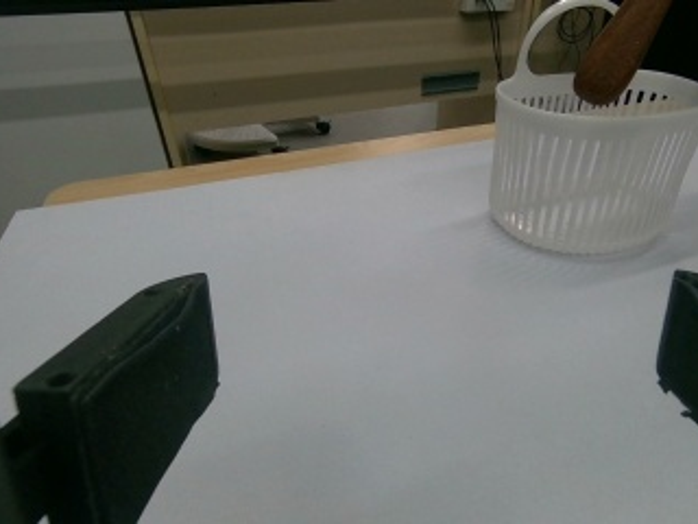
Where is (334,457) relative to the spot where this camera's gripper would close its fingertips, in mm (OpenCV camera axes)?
(-24, 72, 81)

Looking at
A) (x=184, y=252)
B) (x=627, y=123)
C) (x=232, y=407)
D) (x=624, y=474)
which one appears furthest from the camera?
(x=184, y=252)

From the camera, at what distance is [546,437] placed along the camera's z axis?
0.192 m

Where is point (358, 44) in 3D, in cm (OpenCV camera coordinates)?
(3.1, -63.8, 139.0)

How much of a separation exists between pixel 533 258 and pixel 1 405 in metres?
0.294

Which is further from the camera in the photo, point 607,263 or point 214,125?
point 214,125

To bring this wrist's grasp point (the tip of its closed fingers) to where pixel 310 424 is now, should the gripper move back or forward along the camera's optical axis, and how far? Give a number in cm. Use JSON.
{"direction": "forward", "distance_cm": 9.4}

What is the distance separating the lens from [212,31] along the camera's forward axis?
126.2cm

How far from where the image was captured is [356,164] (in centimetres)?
43.3

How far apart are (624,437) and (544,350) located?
5.5 cm

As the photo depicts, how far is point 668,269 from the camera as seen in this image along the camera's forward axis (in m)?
0.281

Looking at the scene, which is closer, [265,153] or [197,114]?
[197,114]

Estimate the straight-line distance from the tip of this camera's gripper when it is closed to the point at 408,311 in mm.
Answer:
153

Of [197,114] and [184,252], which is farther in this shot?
[197,114]

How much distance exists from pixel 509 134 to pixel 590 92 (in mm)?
53

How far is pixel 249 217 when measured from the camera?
1.187ft

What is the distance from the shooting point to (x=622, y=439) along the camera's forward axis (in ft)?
0.618

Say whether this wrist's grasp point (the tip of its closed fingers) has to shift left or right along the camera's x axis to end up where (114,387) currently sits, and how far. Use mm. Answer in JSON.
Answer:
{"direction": "left", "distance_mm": 50}

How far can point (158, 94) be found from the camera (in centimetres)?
129.9

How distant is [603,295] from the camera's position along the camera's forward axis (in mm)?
264

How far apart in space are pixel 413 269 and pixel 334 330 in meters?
0.071

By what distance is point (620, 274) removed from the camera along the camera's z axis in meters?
0.279

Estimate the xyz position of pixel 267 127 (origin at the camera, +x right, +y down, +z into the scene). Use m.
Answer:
(-0.361, -0.600, 2.151)

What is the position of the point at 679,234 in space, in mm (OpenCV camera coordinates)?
(231, -19, 312)

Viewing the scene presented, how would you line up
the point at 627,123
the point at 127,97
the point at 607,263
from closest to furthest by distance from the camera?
the point at 627,123
the point at 607,263
the point at 127,97

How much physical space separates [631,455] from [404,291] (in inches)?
5.51

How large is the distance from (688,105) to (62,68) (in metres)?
1.331
